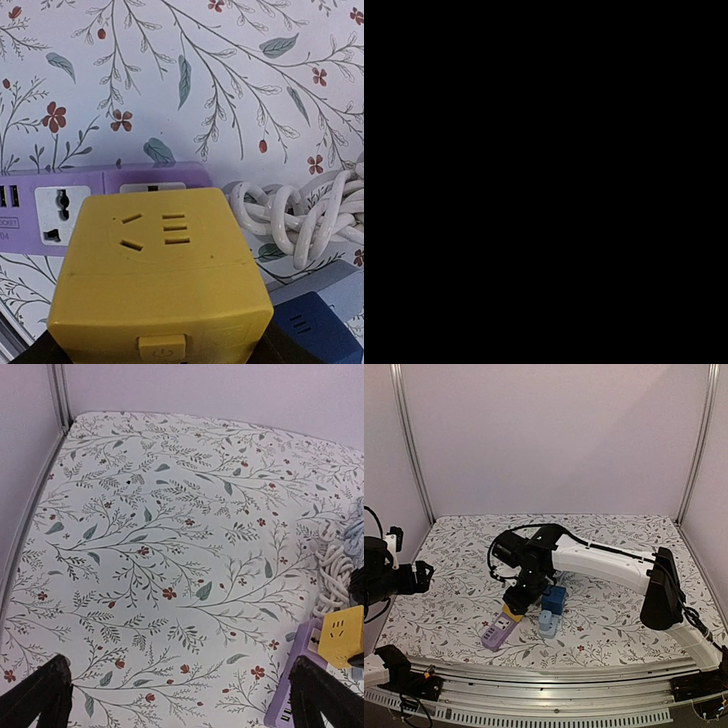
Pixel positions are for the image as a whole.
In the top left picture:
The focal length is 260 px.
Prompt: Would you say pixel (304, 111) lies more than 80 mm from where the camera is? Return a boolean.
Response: true

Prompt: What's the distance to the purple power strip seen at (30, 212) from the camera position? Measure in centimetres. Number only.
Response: 12.8

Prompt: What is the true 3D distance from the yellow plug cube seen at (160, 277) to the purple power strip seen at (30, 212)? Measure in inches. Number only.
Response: 4.0

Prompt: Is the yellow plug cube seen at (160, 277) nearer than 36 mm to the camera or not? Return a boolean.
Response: false

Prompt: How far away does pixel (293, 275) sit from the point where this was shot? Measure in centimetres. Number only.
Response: 17.3

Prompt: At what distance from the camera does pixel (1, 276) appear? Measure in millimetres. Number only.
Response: 164

